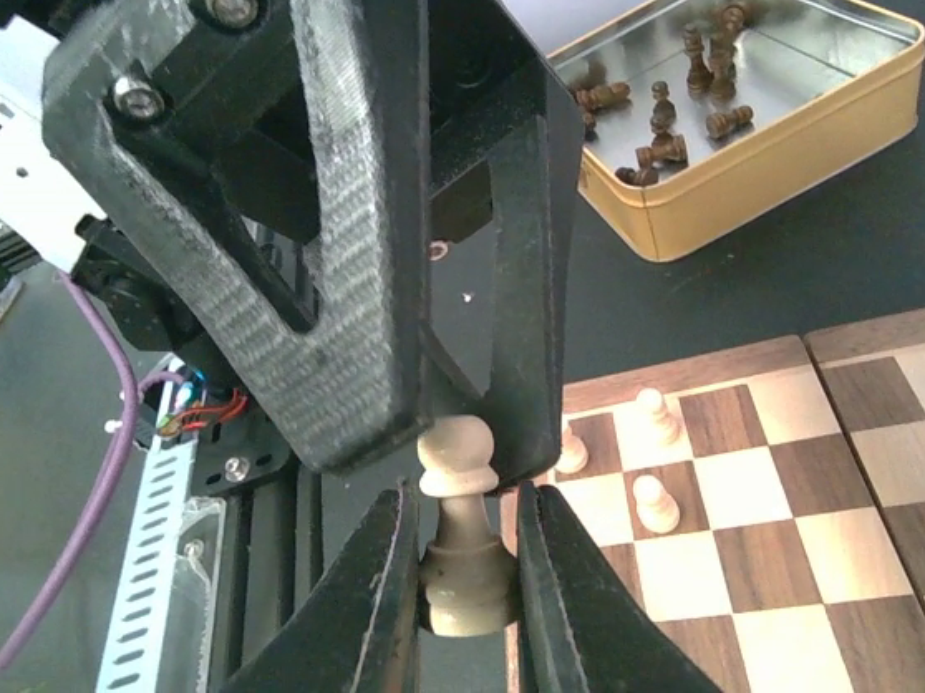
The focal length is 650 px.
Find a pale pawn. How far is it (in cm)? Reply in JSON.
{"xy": [460, 470], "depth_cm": 9.0}
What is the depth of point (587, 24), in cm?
62.8
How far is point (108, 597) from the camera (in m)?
0.38
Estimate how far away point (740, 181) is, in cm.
34.9
